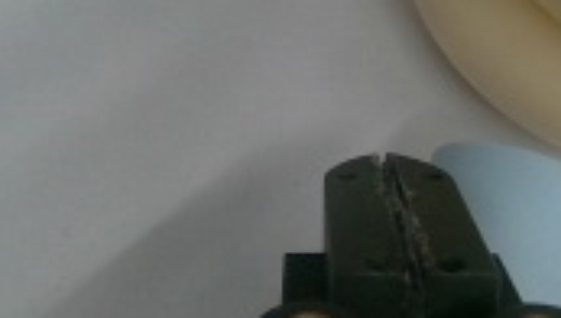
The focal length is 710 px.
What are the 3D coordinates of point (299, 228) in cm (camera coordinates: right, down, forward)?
(0.4, 1.3, 13.3)

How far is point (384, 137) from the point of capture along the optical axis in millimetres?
138

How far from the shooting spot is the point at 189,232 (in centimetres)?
13.2

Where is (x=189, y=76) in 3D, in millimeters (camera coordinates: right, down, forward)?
(-18, -16, 141)

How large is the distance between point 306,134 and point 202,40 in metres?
0.03

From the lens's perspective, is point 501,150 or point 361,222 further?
point 501,150

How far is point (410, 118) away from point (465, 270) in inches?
2.63

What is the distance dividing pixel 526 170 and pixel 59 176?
8.4 centimetres

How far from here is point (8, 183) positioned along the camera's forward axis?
0.440ft

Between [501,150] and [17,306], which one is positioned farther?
[17,306]

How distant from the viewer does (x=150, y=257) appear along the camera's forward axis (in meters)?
0.13

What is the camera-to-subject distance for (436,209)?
3.43 inches

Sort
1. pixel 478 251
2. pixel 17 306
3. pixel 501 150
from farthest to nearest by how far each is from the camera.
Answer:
pixel 17 306, pixel 501 150, pixel 478 251

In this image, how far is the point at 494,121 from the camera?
0.457 ft

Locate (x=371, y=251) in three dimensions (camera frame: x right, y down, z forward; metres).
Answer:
(0.011, 0.011, 0.080)

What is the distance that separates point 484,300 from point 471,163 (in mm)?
23

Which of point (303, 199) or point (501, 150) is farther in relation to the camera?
point (303, 199)

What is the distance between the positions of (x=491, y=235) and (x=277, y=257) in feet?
0.14

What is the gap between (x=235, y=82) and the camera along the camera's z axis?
0.461ft

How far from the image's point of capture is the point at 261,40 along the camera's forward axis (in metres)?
0.14

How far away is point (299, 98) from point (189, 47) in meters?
0.02

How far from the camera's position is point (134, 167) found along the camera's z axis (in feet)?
0.45

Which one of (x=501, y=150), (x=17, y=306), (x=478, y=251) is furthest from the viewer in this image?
(x=17, y=306)
